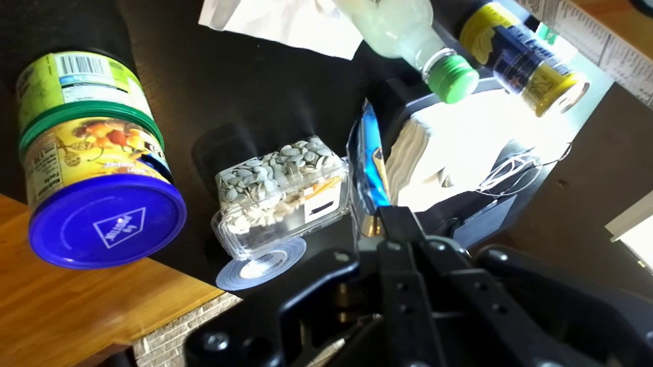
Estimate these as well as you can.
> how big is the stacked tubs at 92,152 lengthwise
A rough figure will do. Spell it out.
one hundred fifty-three millimetres
